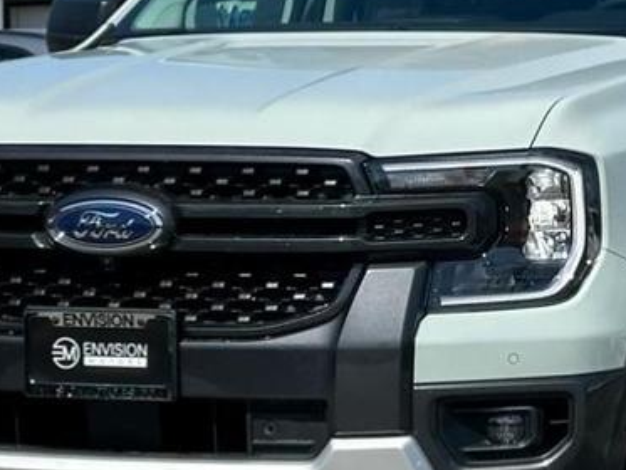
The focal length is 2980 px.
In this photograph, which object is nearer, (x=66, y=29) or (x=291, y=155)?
(x=291, y=155)

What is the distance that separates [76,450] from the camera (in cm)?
611

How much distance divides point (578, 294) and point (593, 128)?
0.36 m

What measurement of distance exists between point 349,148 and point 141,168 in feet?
1.44

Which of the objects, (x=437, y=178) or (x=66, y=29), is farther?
(x=66, y=29)

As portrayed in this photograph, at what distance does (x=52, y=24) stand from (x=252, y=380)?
2394 millimetres

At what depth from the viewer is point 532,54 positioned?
6.65m

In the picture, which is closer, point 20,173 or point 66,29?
point 20,173

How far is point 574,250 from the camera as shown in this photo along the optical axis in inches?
233

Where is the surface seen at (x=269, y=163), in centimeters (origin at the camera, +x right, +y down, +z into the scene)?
(-9, -14, 592)

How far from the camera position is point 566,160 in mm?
5933

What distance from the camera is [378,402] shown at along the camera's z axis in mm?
5831

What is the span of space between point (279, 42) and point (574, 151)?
1406mm

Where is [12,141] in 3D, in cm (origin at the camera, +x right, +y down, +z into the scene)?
(-62, -19, 617)

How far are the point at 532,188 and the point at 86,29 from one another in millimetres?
2317

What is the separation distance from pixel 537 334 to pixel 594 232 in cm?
26

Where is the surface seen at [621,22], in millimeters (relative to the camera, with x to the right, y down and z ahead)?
(739, -509, 7105)

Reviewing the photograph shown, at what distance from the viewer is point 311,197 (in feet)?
19.4

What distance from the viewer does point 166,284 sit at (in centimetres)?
602

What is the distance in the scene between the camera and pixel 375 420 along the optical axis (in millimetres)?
5836

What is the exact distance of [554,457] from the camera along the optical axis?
232 inches
